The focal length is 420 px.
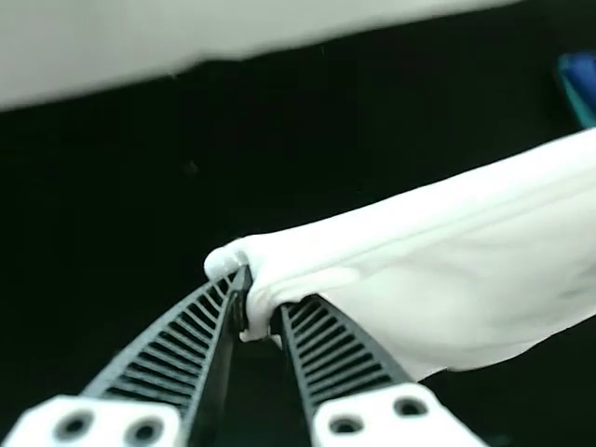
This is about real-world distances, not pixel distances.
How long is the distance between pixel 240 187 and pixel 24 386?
29.6 centimetres

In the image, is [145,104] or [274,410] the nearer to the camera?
[274,410]

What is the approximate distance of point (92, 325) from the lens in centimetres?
43.3

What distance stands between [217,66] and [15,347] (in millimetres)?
396

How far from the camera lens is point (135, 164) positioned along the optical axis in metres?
0.51

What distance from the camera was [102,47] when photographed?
56.8 cm

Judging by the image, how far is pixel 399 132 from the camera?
1.463 ft

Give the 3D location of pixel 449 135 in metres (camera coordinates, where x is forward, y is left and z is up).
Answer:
(0.430, -0.155, 0.090)

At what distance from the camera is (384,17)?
50.9cm

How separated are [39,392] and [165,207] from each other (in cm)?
22.1

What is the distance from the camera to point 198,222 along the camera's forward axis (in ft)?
1.49

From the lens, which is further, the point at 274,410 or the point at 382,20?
the point at 382,20

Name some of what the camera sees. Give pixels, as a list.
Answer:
- white shirt (447, 252)

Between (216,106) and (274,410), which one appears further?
(216,106)

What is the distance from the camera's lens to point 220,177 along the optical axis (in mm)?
473

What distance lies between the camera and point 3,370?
435 mm

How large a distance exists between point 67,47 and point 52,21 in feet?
0.12

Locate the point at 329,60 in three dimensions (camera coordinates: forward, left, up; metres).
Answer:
(0.506, -0.038, 0.196)
